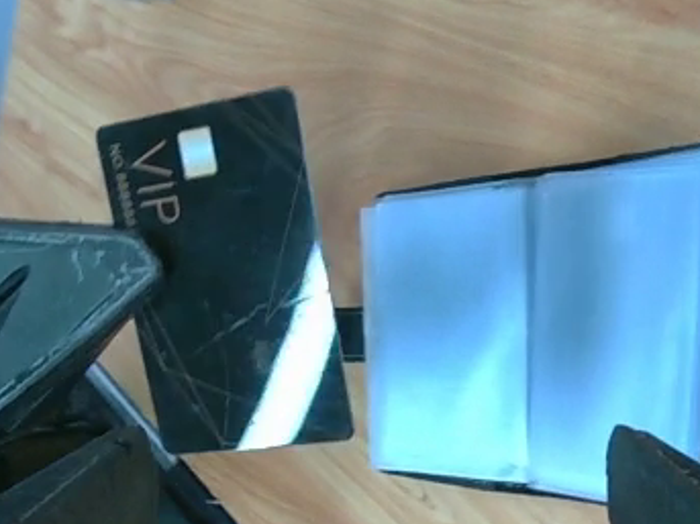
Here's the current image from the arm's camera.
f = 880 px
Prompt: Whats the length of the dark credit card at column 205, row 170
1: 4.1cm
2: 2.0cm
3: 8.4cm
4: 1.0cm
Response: 3

